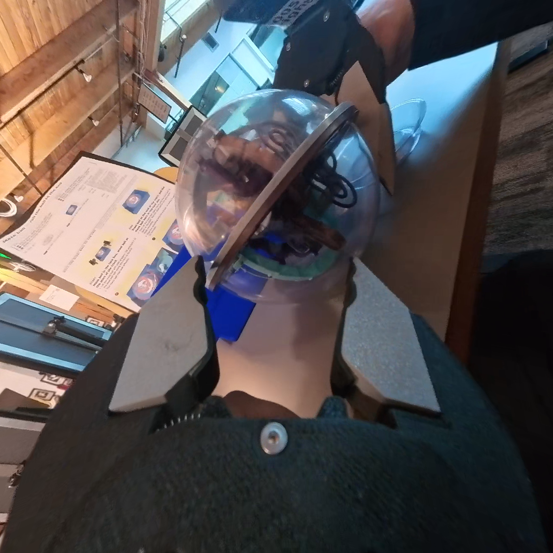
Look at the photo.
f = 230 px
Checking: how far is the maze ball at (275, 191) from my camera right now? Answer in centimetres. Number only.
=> 10.5
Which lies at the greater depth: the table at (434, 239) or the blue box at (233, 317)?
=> blue box
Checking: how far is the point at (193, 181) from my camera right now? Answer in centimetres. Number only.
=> 13.8
